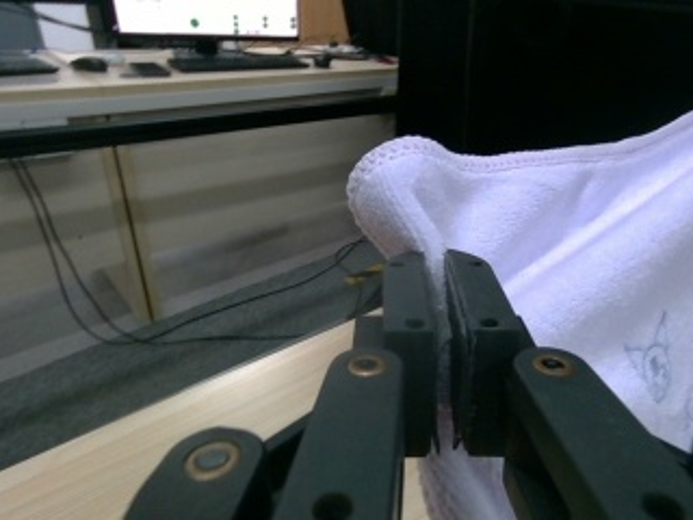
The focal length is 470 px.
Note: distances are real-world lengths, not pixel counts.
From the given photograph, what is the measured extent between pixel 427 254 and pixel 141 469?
37.8 centimetres

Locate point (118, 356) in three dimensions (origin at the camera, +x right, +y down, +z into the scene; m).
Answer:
(-0.659, 0.280, 1.421)

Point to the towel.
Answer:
(624, 241)

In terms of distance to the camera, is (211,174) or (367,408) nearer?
(367,408)

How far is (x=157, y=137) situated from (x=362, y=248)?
3.960 ft

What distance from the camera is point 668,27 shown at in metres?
0.916

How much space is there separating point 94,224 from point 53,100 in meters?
0.338

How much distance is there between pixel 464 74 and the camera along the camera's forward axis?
1.249 meters

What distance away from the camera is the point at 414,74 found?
1.368 metres

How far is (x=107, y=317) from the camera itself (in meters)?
1.488

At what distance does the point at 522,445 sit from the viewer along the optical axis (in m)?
0.069

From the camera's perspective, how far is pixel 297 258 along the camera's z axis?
1.933m

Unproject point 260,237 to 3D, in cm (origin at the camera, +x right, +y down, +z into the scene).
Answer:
(-36.1, -9.7, 205.5)

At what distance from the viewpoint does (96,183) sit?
1.284 metres

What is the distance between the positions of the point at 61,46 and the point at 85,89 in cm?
51.3

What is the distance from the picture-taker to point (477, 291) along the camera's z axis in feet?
0.288

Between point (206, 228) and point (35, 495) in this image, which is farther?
point (206, 228)

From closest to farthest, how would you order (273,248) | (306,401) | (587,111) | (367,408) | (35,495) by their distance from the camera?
(367,408), (35,495), (306,401), (587,111), (273,248)
